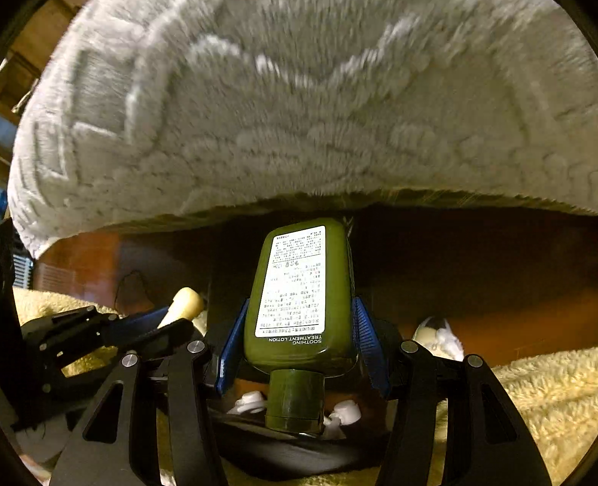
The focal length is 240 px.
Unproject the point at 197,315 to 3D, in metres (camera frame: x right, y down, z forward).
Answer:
(-0.068, 0.048, 0.140)

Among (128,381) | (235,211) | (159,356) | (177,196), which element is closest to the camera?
(128,381)

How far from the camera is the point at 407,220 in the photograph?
0.39 meters

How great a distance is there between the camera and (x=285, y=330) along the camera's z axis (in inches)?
3.29

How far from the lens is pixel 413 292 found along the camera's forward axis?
0.36 metres

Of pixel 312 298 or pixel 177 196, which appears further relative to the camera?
pixel 177 196

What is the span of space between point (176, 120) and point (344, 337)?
0.10 metres

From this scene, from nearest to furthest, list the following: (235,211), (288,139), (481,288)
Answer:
(288,139)
(235,211)
(481,288)

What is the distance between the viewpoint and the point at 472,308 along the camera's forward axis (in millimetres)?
328

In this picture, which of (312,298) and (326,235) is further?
(326,235)

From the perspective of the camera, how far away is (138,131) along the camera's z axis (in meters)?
0.07

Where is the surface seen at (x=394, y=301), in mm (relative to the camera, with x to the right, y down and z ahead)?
(161, 99, 363)

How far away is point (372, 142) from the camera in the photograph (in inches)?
2.99

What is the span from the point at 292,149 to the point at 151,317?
0.14m

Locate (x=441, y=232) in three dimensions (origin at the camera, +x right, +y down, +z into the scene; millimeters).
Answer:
(252, -20, 362)

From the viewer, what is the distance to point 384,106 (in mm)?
58

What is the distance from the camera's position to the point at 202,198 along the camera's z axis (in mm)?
132

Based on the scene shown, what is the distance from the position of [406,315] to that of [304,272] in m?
0.33

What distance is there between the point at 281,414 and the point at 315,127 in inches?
4.00

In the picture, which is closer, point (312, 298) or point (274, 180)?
point (312, 298)

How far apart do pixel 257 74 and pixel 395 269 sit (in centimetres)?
37.6

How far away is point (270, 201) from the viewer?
0.14 meters

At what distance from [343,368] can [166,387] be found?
66 millimetres
